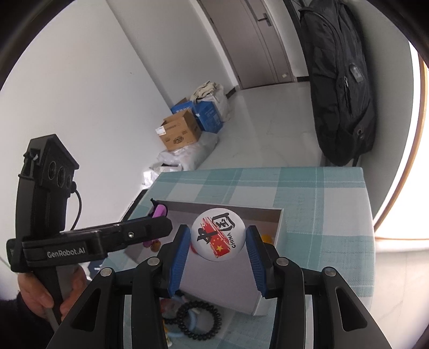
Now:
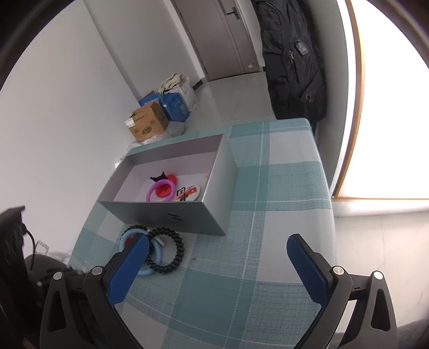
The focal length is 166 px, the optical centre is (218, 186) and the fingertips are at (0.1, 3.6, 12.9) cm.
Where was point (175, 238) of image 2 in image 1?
[213, 313]
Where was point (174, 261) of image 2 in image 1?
[209, 332]
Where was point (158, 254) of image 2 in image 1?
[193, 322]
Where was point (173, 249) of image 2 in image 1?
[209, 321]
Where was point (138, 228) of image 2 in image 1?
[175, 294]
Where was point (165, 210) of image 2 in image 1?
[211, 300]
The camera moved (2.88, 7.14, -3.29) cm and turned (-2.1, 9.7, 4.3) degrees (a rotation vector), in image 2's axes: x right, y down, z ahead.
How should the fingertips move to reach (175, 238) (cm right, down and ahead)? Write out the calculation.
Same point in image 1: (213, 313)
Lens distortion: too large to triangulate
Depth ~ 17.2 cm
Right of the camera ~ -4.8 cm
Down from the camera ~ 5.7 cm
From the fingertips = (right, down, depth) - fingertips = (-4.8, 5.7, 17.2) - (0.1, 3.6, 12.9) = (-4.9, 2.1, 4.3) cm
If I closed now, would that point be between the fingertips? no
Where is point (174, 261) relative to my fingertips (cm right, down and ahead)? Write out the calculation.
Same point in image 1: (209, 332)
Lens distortion: too large to triangulate
Depth ~ 15.9 cm
Right of the camera ~ -4.8 cm
Down from the camera ~ 8.0 cm
From the fingertips = (right, down, depth) - fingertips = (-4.8, 8.0, 15.9) - (0.1, 3.6, 12.9) = (-4.9, 4.4, 3.0) cm
If I closed now, would that point be between the fingertips? no
